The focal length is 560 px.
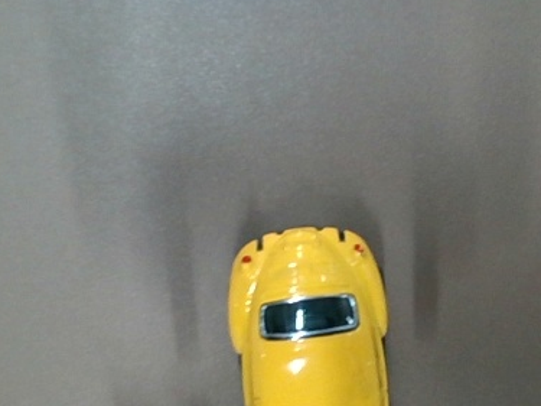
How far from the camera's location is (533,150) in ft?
0.562

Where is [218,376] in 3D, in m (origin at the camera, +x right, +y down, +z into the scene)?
(-0.017, 0.057, 0.182)

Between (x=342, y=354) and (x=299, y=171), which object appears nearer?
(x=342, y=354)

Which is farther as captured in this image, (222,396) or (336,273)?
(222,396)

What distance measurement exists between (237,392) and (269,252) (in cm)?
5.4

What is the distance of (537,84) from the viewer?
170 millimetres

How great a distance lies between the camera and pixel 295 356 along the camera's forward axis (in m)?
0.147

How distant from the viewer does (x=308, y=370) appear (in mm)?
146

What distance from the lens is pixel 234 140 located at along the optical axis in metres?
0.175

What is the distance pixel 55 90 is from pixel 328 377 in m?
0.116

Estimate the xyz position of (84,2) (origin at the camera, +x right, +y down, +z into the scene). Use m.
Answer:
(-0.053, -0.058, 0.173)

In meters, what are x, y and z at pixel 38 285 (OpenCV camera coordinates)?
(-0.072, 0.026, 0.181)

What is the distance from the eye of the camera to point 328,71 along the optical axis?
6.77 inches

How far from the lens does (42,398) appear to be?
184 millimetres

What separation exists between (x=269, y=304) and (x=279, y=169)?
0.045 meters

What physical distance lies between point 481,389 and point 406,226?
0.206 ft

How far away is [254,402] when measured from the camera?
0.152m

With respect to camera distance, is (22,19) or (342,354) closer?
(342,354)

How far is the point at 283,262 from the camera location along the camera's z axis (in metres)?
0.156

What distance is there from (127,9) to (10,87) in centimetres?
4.1

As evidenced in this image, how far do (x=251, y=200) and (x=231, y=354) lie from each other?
0.166ft
